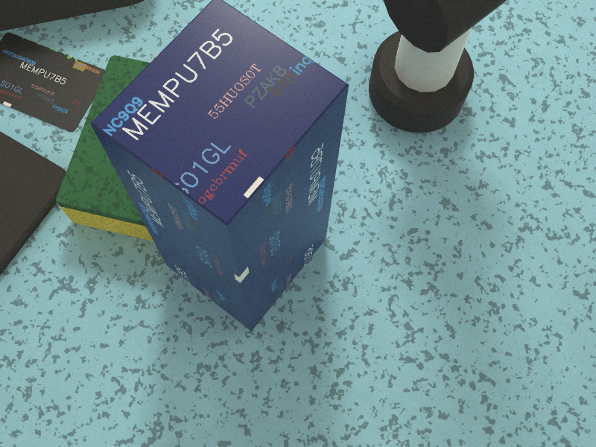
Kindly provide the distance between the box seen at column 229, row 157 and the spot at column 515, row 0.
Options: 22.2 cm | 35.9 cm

35.9 cm

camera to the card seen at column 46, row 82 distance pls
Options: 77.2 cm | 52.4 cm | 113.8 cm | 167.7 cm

52.4 cm

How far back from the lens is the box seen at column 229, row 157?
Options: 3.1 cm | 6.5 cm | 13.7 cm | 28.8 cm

28.8 cm

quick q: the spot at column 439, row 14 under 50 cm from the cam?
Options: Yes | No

Yes

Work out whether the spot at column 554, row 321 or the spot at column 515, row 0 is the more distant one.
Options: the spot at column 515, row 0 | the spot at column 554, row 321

the spot at column 515, row 0

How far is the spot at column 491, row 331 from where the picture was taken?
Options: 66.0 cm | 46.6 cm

46.6 cm

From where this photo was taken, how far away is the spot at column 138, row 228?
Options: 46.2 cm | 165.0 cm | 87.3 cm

46.2 cm

